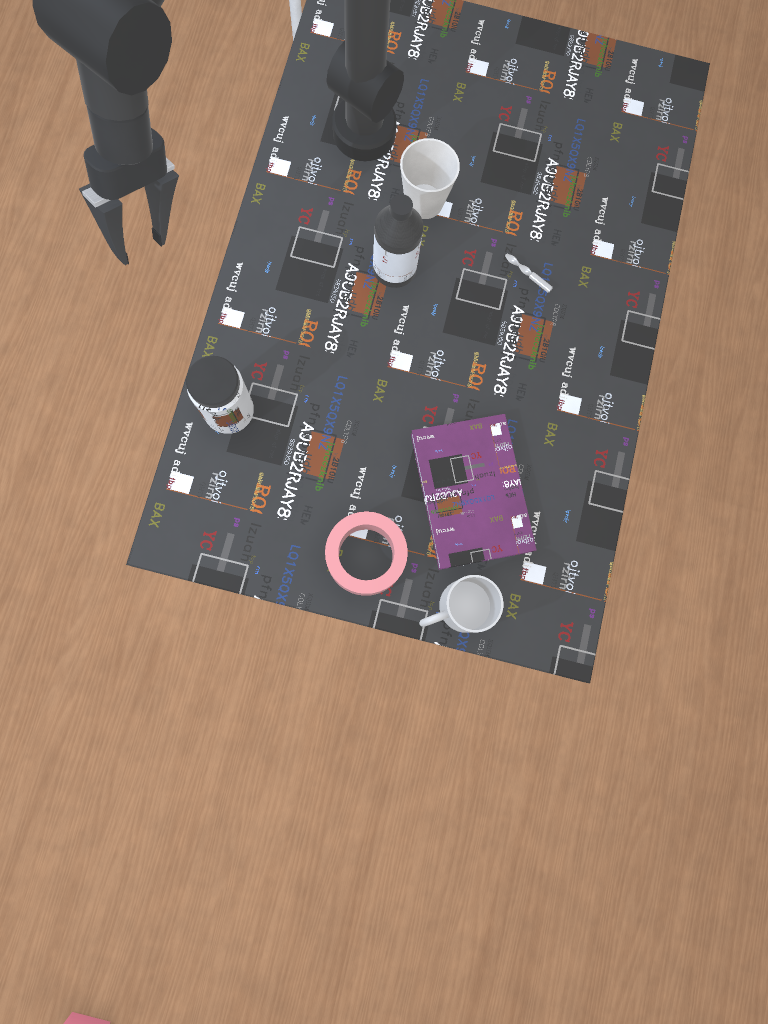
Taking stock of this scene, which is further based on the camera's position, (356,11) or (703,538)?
(703,538)

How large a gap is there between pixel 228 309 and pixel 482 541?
511 mm

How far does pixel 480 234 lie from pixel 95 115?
1.998 ft

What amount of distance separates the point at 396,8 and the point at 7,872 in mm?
1966

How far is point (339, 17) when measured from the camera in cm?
115.1

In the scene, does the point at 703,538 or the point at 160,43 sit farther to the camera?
the point at 703,538

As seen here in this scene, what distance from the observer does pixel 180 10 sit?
6.802 feet

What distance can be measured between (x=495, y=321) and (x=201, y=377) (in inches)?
17.77

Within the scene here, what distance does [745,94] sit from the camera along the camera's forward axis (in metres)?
2.105

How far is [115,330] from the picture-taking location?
189.6 centimetres

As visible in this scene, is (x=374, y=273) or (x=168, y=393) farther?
(x=168, y=393)

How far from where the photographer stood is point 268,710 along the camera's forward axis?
1.745 meters

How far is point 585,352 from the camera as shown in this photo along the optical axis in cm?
106.9

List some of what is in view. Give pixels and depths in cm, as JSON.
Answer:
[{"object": "jar", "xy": [219, 394], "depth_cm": 90.2}, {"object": "cup", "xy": [428, 173], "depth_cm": 108.1}]

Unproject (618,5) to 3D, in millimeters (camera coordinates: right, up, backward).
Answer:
(711, 1535, -2140)

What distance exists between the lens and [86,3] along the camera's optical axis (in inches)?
22.31

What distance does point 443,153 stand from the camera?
1.036m

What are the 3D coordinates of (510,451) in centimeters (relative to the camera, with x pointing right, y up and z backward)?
(18.2, 8.7, -101.7)
